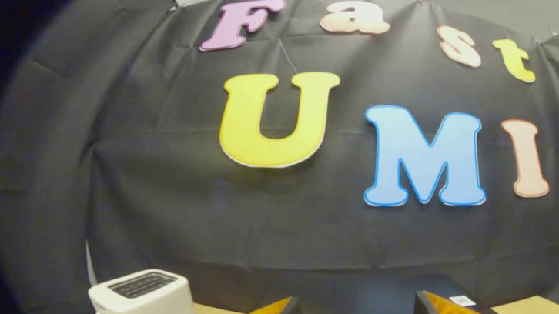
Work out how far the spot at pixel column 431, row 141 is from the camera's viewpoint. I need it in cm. Roughly 60.7 centimetres.
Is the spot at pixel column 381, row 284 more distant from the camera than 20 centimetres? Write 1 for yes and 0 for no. 1
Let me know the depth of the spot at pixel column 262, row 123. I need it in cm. Roughly 71.6 centimetres.
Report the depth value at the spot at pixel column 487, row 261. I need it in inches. Roughly 17.6 inches.
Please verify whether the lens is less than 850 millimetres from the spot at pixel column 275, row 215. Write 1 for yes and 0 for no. 1
